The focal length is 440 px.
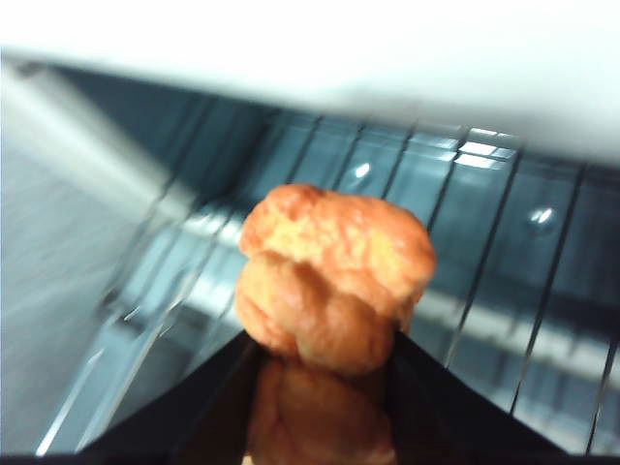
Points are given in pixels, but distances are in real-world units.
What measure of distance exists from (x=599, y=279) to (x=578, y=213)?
3.4cm

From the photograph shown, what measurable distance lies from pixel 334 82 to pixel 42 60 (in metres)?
0.114

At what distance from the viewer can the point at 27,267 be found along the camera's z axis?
0.339 metres

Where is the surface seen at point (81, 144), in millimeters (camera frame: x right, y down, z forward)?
(-103, -38, 192)

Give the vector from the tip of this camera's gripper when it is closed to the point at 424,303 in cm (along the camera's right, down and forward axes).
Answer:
(5.4, 0.7, 10.0)

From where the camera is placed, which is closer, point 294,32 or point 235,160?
point 294,32

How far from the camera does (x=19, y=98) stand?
0.162 m

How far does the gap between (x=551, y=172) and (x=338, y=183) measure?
115 mm

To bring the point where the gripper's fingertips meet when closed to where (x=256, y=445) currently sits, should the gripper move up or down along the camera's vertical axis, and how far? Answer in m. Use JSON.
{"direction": "down", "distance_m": 0.018}

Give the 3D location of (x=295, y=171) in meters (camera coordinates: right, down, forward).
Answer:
(-0.014, -0.037, 0.274)

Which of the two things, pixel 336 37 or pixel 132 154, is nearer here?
pixel 336 37

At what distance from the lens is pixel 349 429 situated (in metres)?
0.092

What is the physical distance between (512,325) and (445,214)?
6.7 centimetres

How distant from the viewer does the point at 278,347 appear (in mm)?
98

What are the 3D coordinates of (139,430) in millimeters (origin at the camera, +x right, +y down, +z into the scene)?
(-29, 33, 72)

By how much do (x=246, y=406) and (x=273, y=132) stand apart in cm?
21.3

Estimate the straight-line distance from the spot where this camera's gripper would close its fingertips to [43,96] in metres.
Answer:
0.136

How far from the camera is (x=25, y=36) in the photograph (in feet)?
0.458

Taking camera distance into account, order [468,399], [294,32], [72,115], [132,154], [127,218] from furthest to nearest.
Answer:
[127,218] → [132,154] → [72,115] → [294,32] → [468,399]

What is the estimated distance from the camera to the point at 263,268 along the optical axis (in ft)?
0.332

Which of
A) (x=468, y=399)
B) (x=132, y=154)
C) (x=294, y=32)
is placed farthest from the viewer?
(x=132, y=154)

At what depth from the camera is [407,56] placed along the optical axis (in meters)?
0.097

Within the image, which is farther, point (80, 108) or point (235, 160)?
point (235, 160)

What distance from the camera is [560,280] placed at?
209 mm

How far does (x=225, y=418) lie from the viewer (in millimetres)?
88

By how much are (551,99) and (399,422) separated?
0.079 metres

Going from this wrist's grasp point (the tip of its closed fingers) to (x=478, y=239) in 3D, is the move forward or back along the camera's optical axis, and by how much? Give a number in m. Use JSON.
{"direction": "forward", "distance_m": 0.104}
